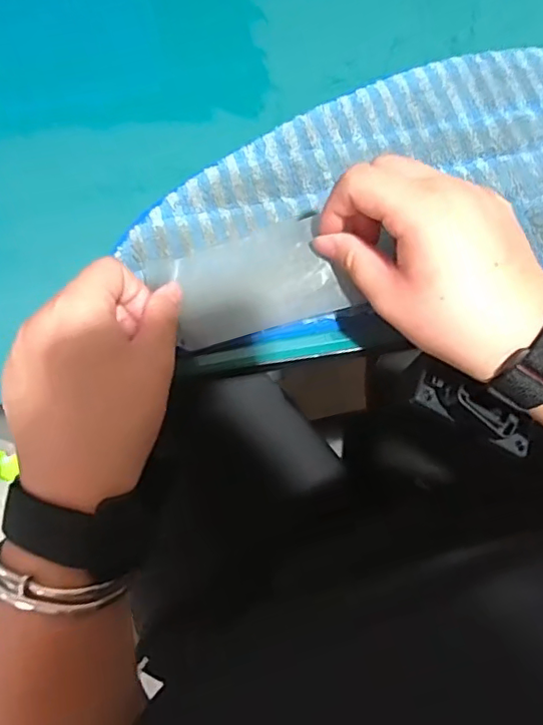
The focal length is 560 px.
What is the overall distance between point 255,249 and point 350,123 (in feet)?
0.383

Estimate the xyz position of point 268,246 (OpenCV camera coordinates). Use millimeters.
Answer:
(-1, -63, 302)

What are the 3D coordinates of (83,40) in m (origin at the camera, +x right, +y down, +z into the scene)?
(-0.181, -0.311, 0.533)

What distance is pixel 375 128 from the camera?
0.348 meters

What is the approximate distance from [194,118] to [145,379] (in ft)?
1.501

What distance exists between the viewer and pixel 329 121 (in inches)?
13.79

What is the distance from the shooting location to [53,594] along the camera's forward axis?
9.13 inches

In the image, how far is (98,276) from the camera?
259 millimetres

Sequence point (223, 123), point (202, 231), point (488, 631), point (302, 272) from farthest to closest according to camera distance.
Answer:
point (223, 123)
point (202, 231)
point (302, 272)
point (488, 631)

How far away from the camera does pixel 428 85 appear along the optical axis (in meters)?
0.357

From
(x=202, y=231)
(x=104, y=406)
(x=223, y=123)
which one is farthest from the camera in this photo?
(x=223, y=123)

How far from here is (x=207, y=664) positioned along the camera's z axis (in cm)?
26.0

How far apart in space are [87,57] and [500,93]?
15.62 inches

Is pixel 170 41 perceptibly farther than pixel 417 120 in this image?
Yes

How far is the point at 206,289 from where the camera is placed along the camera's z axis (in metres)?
0.302

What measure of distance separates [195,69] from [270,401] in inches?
14.61

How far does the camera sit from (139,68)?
0.569 meters

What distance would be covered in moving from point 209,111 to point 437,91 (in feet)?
1.114

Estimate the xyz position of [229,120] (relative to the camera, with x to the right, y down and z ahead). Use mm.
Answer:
(-48, -278, 638)

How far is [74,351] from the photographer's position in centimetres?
24.0

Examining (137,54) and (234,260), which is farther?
(137,54)

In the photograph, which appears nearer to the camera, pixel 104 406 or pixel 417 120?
pixel 104 406

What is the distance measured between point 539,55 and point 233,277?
25.5 centimetres
